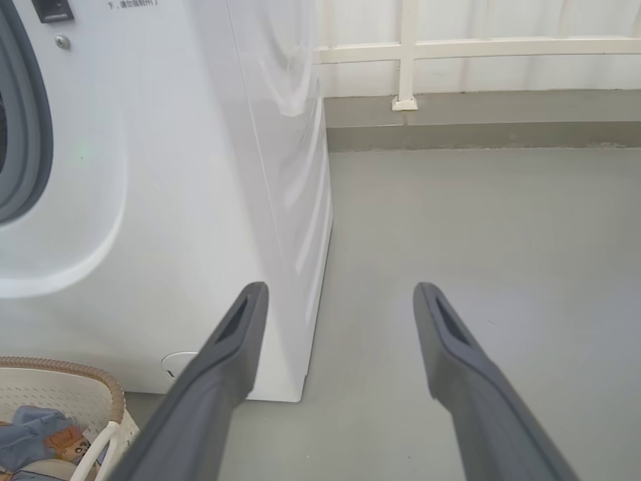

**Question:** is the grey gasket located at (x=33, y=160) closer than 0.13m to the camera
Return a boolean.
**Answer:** False

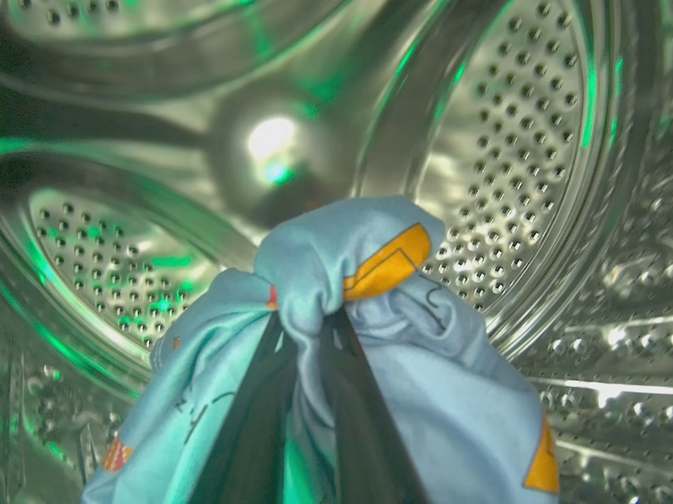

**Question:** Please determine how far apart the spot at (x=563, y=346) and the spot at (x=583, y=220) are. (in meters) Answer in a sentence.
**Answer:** The spot at (x=563, y=346) and the spot at (x=583, y=220) sit about 0.105m from each other.

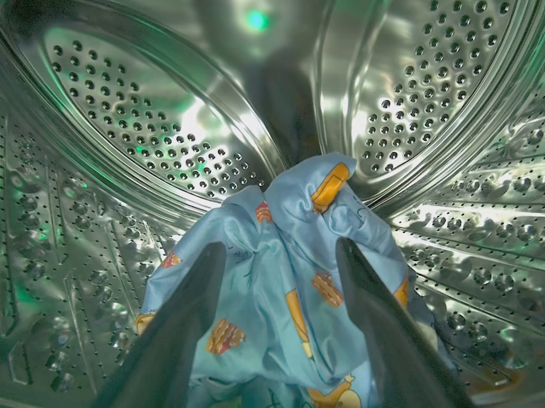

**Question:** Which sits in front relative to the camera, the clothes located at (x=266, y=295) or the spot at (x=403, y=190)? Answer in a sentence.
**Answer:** When the clothes located at (x=266, y=295) and the spot at (x=403, y=190) are compared by distance to the camera, the closer is the clothes located at (x=266, y=295).

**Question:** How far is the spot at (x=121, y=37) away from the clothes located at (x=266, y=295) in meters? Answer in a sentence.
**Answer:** A string stretched from the spot at (x=121, y=37) to the clothes located at (x=266, y=295) would measure 0.289m.

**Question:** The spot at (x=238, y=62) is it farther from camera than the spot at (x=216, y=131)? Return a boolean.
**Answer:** False

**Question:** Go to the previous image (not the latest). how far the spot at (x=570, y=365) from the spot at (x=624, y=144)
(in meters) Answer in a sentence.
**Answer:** The distance of the spot at (x=570, y=365) from the spot at (x=624, y=144) is about 0.172m.

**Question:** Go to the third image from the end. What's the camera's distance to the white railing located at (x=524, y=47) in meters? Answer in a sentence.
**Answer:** The camera sees the white railing located at (x=524, y=47) at a depth of 0.856m.

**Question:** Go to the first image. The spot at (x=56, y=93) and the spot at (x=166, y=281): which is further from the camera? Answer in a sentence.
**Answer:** Of the spot at (x=56, y=93) and the spot at (x=166, y=281), the one with the larger depth is the spot at (x=166, y=281).

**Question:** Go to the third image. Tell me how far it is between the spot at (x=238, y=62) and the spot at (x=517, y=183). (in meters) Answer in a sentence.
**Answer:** A string stretched from the spot at (x=238, y=62) to the spot at (x=517, y=183) would measure 0.291m.

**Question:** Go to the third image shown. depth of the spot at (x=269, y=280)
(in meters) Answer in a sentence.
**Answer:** As far as I can tell, the spot at (x=269, y=280) is 0.126m from the camera.

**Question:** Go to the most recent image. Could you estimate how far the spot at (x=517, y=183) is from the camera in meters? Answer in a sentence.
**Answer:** As far as I can tell, the spot at (x=517, y=183) is 0.237m from the camera.

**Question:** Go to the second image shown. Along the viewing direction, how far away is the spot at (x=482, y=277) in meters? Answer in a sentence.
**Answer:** Seen from the camera, the spot at (x=482, y=277) lies at a depth of 0.313m.

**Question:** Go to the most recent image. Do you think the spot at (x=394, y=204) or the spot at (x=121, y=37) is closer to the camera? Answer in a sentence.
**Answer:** Between the spot at (x=394, y=204) and the spot at (x=121, y=37), the lens is nearest to the spot at (x=121, y=37).

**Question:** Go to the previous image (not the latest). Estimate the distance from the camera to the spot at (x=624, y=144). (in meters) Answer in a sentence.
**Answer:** The camera sees the spot at (x=624, y=144) at a depth of 0.247m.

